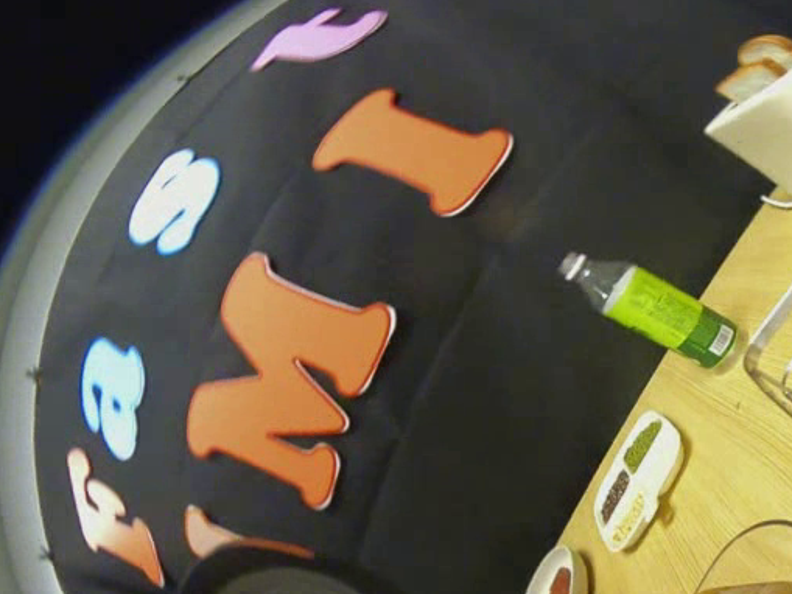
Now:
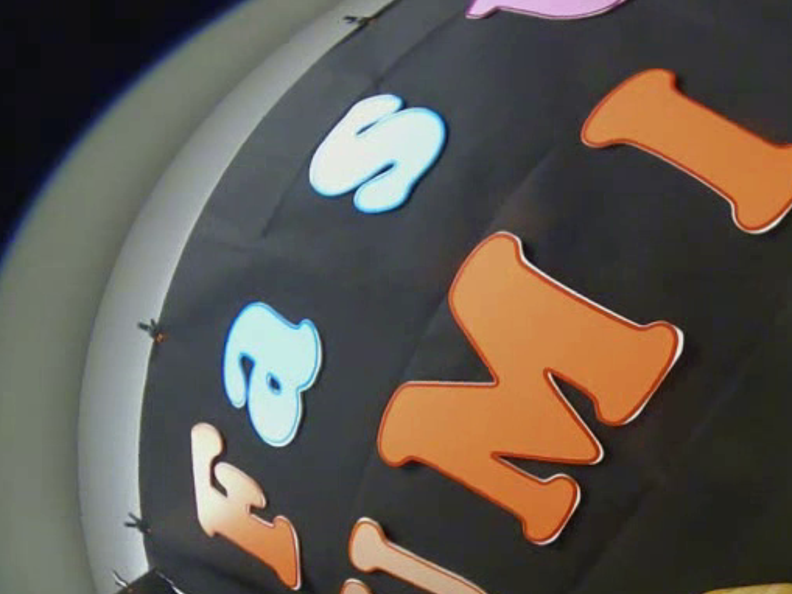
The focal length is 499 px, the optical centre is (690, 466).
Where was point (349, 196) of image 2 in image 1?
[154, 242]
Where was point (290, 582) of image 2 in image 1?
[156, 580]
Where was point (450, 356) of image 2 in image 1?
[226, 359]
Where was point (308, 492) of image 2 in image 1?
[150, 492]
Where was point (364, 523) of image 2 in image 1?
[191, 510]
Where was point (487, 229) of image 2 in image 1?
[246, 252]
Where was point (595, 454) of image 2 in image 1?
[342, 423]
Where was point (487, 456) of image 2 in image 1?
[264, 437]
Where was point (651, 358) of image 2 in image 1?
[371, 335]
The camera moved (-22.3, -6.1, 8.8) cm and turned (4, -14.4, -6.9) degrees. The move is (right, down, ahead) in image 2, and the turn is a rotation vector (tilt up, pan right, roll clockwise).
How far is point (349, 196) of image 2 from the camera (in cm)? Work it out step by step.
Match in image 1: (154, 242)
Lens distortion: too large to triangulate
Depth ≈ 47.3 cm
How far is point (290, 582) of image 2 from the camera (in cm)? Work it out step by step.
Match in image 1: (156, 580)
Lens distortion: too large to triangulate
Depth ≈ 69.5 cm
